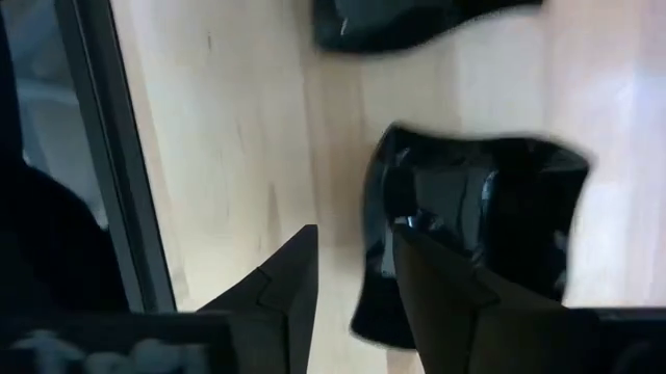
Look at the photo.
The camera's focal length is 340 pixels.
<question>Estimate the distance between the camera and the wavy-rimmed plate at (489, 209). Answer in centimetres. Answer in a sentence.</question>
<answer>I'd say 14.4 centimetres.</answer>
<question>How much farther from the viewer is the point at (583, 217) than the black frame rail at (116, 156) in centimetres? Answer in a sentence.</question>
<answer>The point at (583, 217) is farther by 2.7 centimetres.</answer>
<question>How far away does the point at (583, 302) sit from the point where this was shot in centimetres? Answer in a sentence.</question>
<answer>That's 17.5 centimetres.</answer>
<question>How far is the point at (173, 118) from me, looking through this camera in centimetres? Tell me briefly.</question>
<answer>Maybe 13.8 centimetres.</answer>
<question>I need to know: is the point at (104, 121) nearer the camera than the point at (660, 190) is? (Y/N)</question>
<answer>Y</answer>
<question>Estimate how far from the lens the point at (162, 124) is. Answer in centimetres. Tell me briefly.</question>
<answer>13.9 centimetres, roughly.</answer>
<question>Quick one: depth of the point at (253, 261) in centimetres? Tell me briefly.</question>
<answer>Roughly 15.4 centimetres from the viewpoint.</answer>
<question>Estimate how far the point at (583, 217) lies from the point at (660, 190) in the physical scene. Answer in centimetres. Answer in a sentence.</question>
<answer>I'd say 4.1 centimetres.</answer>
